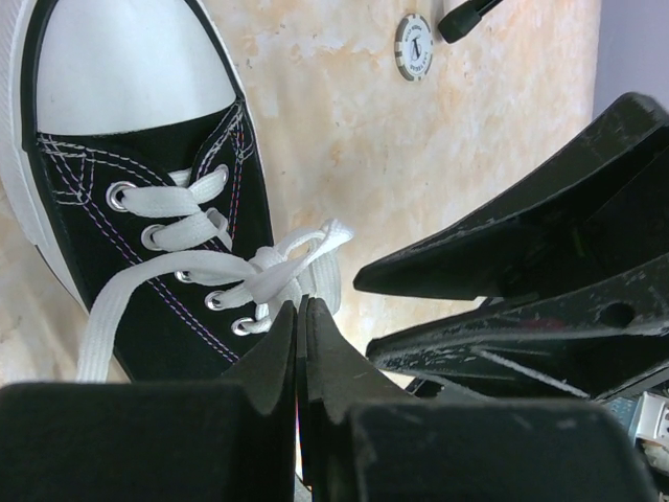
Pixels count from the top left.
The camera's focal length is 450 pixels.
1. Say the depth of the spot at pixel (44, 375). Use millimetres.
159 millimetres
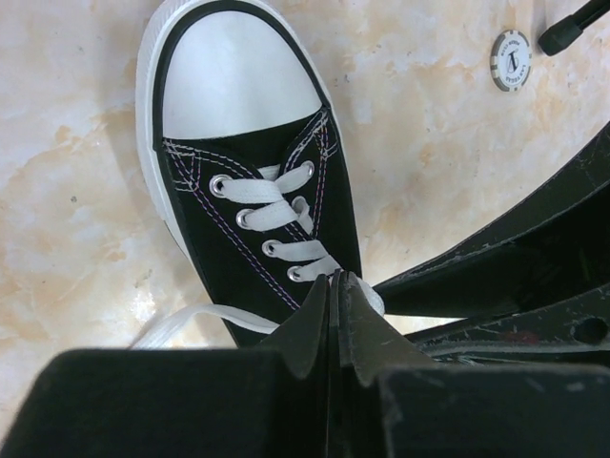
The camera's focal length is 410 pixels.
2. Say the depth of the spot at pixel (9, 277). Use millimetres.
172 millimetres
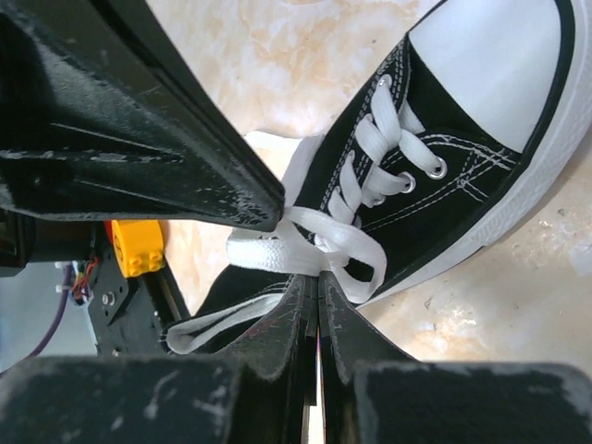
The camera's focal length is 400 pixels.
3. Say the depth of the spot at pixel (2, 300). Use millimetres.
701 millimetres
